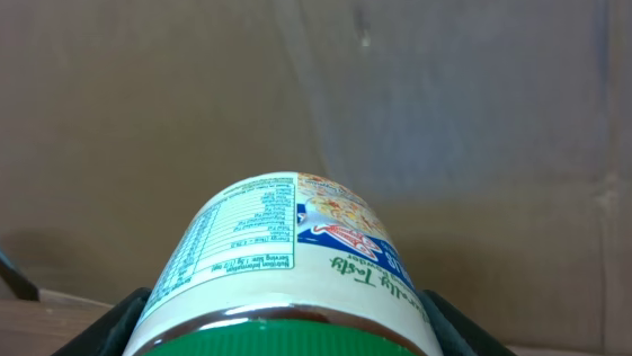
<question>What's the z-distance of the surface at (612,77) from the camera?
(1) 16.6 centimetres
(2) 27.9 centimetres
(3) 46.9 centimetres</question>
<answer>(1) 16.6 centimetres</answer>
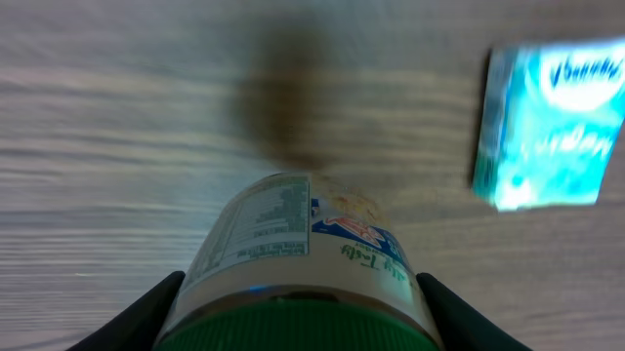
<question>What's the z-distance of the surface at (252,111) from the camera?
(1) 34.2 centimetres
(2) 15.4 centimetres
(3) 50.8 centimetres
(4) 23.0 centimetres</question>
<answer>(2) 15.4 centimetres</answer>
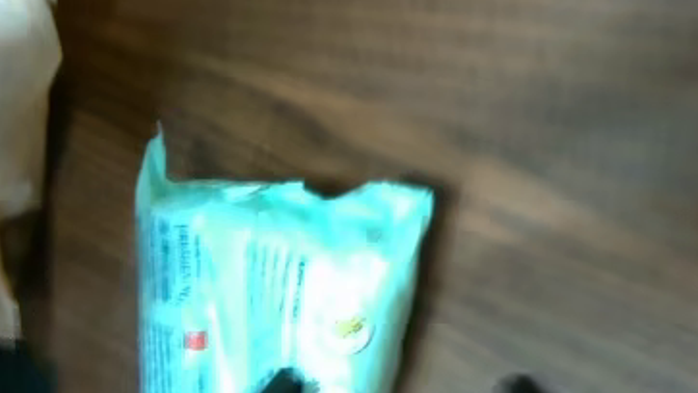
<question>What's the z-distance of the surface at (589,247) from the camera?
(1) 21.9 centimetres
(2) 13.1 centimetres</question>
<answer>(2) 13.1 centimetres</answer>
